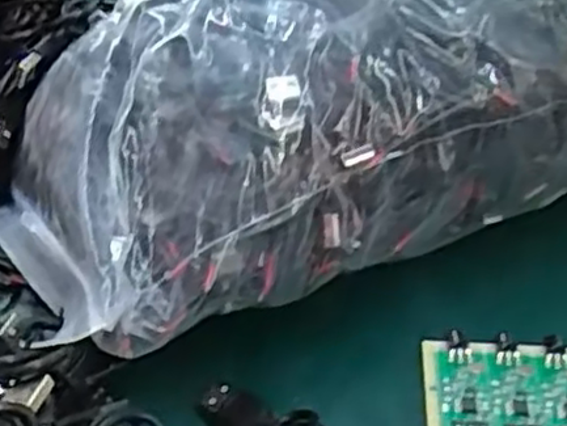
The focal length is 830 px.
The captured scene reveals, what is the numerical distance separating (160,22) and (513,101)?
5.59 inches

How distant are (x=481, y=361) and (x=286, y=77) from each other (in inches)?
4.92

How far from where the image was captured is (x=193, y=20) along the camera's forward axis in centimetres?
32.6

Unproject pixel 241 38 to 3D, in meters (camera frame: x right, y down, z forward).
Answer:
(-0.016, -0.066, 0.315)

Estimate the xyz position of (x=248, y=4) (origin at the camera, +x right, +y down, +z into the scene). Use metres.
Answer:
(-0.014, -0.082, 0.330)

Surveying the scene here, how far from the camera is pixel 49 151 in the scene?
0.340 m

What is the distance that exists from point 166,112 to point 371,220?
0.285 feet

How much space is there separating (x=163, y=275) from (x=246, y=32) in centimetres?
10.0

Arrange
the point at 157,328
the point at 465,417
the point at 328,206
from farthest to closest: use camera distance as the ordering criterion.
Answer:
1. the point at 328,206
2. the point at 157,328
3. the point at 465,417

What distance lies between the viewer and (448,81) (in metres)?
0.311

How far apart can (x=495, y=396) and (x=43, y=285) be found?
0.171m

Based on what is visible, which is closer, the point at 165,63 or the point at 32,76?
the point at 165,63

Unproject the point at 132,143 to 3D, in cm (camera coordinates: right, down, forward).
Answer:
(-5.5, -2.5, 30.2)

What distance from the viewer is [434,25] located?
319mm

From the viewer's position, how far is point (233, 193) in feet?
0.936

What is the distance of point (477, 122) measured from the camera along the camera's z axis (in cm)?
31.6

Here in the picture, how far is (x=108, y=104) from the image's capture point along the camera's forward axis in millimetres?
312

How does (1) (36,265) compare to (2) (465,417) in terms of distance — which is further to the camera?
(1) (36,265)

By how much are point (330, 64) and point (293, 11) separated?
0.031 m

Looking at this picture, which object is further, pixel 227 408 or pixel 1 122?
pixel 1 122

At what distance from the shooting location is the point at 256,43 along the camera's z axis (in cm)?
31.2

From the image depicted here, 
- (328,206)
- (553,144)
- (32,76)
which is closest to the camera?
(328,206)

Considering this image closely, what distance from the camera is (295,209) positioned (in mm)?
289
